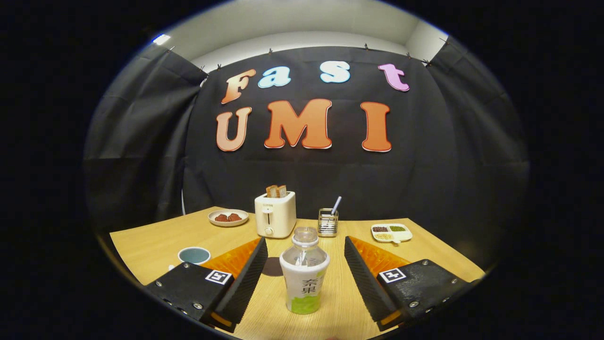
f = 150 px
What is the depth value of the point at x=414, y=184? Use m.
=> It's roughly 0.651m from the lens.
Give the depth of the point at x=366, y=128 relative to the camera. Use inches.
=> The depth is 26.9in.
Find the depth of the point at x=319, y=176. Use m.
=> Approximately 0.723m.
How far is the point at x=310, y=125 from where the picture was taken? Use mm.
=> It's about 720mm away.
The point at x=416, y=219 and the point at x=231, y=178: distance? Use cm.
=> Just about 108.1cm.
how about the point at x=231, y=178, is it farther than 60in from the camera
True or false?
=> false
